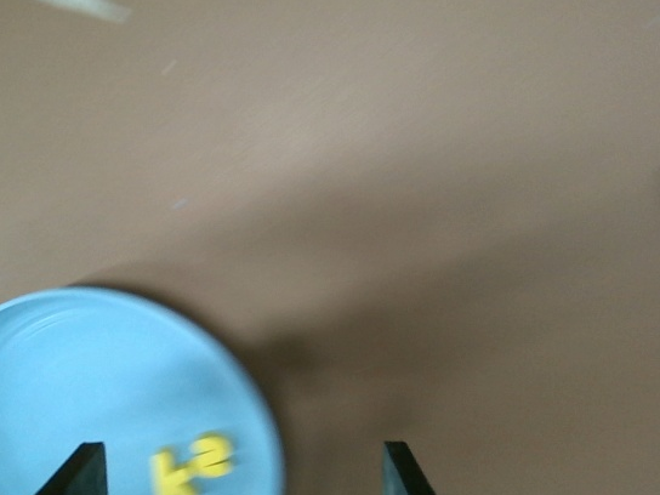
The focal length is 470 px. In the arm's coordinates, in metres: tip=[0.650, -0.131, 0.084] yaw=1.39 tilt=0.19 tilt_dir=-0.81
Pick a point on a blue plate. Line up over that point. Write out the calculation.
Blue plate: pixel (67, 390)
Spot straight below the gripper: (275, 350)
Error right in the image ~ -0.118 m
Error up in the image ~ -0.025 m
Image right, in the arm's axes = (cos(yaw), sin(yaw)) = (cos(1.39), sin(1.39)) = (0.180, 0.984)
Image up, in the arm's axes = (-sin(yaw), cos(yaw)) = (-0.984, 0.180)
Move = error right * image right + error up * image up = -0.118 * (0.180, 0.984) + (-0.025) * (-0.984, 0.180) = (0.003, -0.121) m
Goal = tip + move = (0.650, -0.131) + (0.003, -0.121) = (0.653, -0.252) m
Length of the move = sqrt(0.003**2 + (-0.121)**2) = 0.121 m
Already lined up (within 0.02 m)? 0.121 >= 0.02, so no
